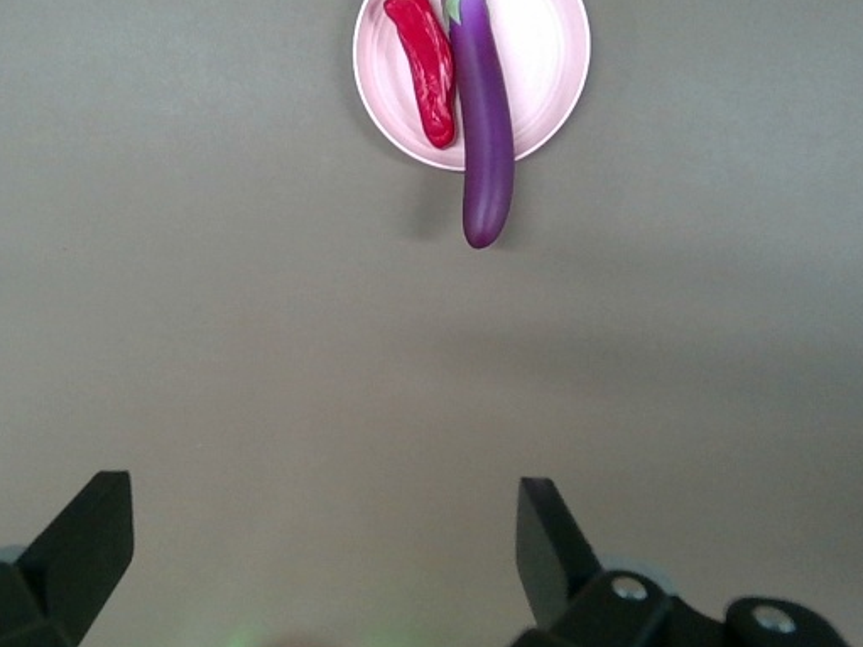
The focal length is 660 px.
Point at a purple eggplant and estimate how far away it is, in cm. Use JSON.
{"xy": [480, 75], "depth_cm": 52.4}
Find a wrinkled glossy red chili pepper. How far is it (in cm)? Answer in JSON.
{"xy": [423, 39], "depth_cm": 53.3}
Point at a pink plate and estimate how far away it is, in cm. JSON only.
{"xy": [536, 5], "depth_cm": 55.3}
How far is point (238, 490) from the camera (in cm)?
66.5
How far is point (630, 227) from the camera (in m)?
0.593
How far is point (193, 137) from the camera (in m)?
0.599
